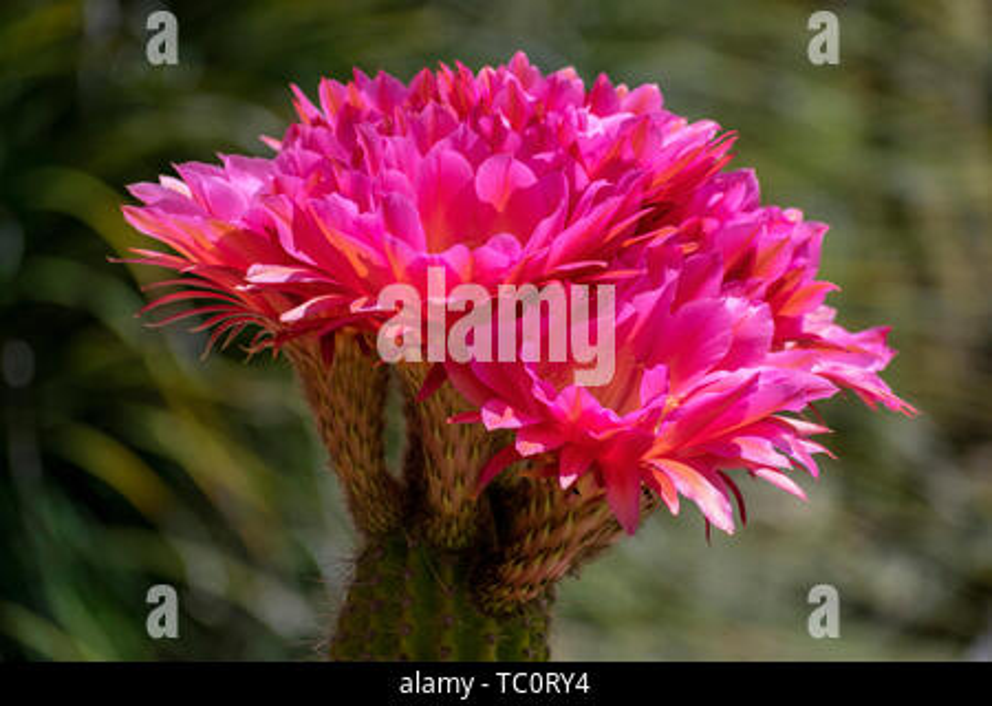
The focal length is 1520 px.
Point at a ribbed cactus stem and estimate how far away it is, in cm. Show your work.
Location: (430, 610)
Opposite edges: (349, 592), (547, 634)
Size in pixels = √((547 − 349)² + (634 − 592)²) = 202 px
Real size ≈ 6.3 cm
Distance from the camera = focal length × real size ÷ size in pixels = 1520 × 6.3 ÷ 202 = 47.4 cm
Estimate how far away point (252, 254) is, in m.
0.444
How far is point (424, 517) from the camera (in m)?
0.485
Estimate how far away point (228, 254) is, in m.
0.445
